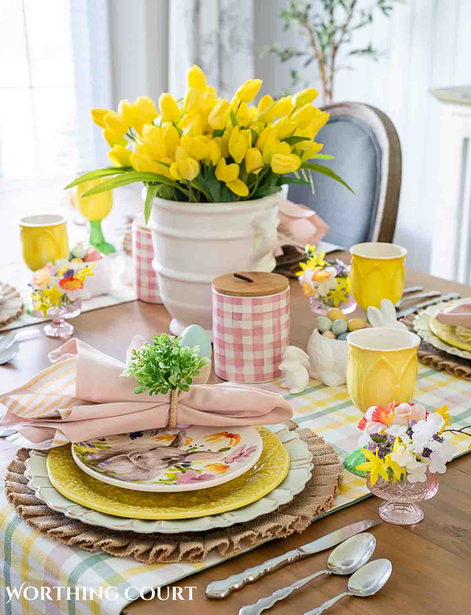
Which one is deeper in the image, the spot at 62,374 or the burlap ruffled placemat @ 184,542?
The spot at 62,374
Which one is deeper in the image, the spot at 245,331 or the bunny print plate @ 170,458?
The spot at 245,331
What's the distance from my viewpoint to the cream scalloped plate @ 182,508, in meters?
1.189 meters
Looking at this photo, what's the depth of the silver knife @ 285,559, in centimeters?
114.9 centimeters
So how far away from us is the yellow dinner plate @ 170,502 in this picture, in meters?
1.217 meters
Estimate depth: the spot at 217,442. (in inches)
52.0 inches
